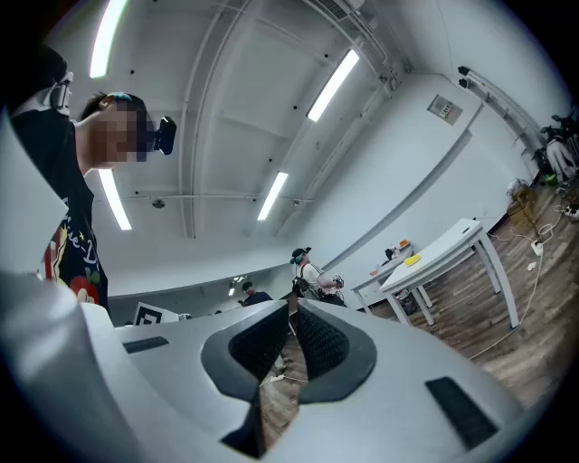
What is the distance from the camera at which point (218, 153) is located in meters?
1.995

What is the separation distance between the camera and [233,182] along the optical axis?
2.589 metres

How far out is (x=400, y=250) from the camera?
214.0 cm

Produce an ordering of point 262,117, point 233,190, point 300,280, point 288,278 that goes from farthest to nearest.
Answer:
1. point 288,278
2. point 233,190
3. point 262,117
4. point 300,280

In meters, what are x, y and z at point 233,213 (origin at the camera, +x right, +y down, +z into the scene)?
(-1.406, -0.421, 3.260)

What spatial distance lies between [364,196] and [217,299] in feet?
23.446

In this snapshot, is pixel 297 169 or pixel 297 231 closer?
pixel 297 169

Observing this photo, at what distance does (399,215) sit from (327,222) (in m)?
1.659

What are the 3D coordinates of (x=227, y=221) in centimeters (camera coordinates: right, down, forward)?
(-162.2, -24.9, 335.7)

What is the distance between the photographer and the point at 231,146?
6.542ft

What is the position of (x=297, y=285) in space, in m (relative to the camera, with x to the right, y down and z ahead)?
(0.079, 0.609, 1.458)

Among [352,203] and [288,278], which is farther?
[288,278]

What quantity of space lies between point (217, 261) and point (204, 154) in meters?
2.467

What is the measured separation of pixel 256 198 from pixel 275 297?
4.706m

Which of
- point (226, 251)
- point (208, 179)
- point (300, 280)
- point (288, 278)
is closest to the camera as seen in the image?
point (300, 280)

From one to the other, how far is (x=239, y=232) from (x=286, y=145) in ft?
8.871

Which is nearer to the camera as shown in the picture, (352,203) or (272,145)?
(272,145)

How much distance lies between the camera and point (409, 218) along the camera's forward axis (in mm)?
1996

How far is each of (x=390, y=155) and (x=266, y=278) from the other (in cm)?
646.1

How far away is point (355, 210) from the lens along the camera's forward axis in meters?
2.749

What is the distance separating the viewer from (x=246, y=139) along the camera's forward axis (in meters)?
2.023

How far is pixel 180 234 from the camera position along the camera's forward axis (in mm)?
2956

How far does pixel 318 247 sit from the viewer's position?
144.27 inches
